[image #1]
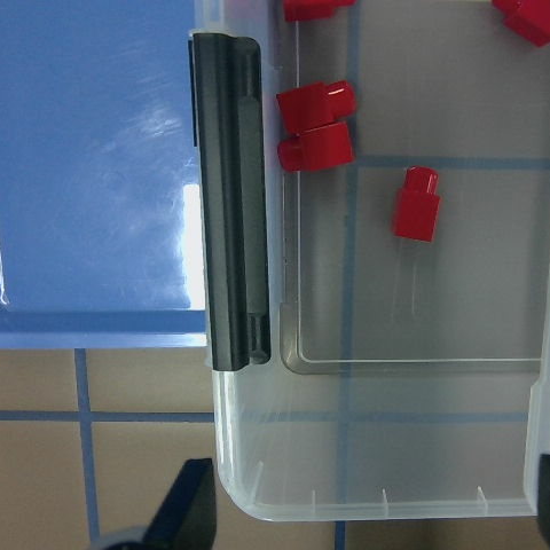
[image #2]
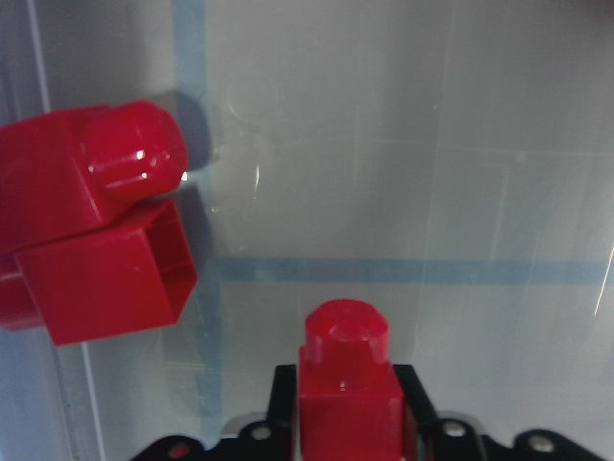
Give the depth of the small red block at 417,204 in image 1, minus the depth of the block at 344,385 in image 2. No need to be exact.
0.28 meters
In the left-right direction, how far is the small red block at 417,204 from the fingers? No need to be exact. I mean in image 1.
0.05 meters to the right
